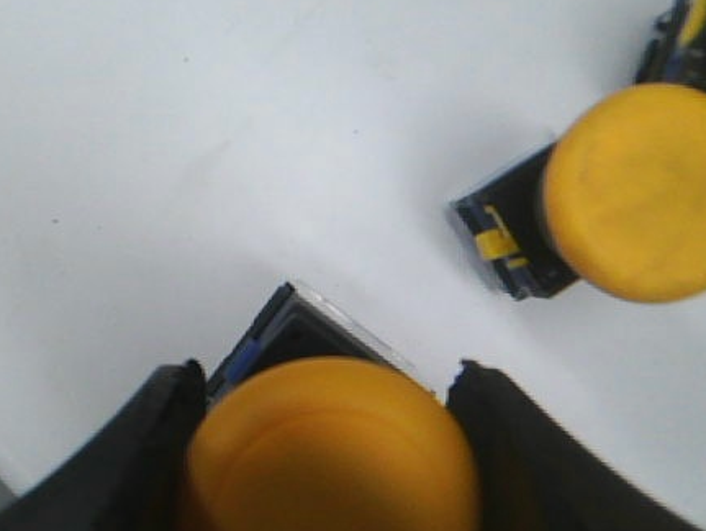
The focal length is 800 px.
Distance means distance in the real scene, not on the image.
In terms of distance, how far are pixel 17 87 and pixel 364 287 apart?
102 millimetres

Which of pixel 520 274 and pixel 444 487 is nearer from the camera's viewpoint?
pixel 444 487

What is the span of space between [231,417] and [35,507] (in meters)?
0.030

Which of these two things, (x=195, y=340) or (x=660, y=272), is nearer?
(x=660, y=272)

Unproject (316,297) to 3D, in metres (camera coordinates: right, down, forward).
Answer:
(-0.009, 0.008, 0.206)

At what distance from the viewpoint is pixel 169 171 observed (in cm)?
20.5

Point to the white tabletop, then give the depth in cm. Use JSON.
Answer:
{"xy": [212, 95], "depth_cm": 20.6}

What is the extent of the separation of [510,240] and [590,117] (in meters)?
0.044

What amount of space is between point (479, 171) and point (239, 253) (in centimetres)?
6.7

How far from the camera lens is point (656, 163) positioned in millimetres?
138

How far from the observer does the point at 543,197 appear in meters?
0.145

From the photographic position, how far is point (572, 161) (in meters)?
0.138

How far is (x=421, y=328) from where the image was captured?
8.33 inches

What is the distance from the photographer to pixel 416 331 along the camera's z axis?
0.211 metres

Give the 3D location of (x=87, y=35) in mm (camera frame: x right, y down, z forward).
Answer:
(-68, -59, 203)

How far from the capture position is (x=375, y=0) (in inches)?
8.26

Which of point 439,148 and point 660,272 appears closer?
point 660,272

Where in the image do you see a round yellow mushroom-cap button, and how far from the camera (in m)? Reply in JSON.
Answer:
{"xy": [331, 512], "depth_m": 0.100}

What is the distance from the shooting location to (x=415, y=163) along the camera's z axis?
0.211 meters
